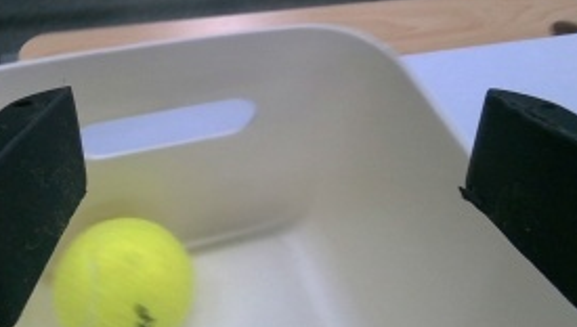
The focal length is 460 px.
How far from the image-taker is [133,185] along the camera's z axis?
219 mm

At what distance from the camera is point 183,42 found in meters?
0.170

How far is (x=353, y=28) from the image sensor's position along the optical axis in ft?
1.479

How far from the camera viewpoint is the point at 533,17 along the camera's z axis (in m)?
0.513

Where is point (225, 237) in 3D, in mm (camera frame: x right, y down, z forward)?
(-39, 45, 277)

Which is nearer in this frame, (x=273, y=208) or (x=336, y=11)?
(x=273, y=208)

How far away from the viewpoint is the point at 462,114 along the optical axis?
370 millimetres

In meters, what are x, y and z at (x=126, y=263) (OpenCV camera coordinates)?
(-0.072, 0.044, 0.197)

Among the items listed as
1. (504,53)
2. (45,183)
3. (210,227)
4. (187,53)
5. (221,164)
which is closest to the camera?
(45,183)

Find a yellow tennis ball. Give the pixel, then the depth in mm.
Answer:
(122, 286), 194 mm

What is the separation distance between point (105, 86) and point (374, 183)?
0.406ft

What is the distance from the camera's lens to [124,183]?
21.5 cm

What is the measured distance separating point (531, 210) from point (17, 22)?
147.6 cm

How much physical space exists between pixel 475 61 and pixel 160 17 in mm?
1143

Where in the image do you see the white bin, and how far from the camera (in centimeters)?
(307, 70), 19.8 centimeters

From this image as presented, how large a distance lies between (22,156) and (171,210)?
6.90 inches

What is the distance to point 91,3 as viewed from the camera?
132.7 cm

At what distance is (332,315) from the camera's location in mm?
256

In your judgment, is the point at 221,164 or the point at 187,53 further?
the point at 221,164
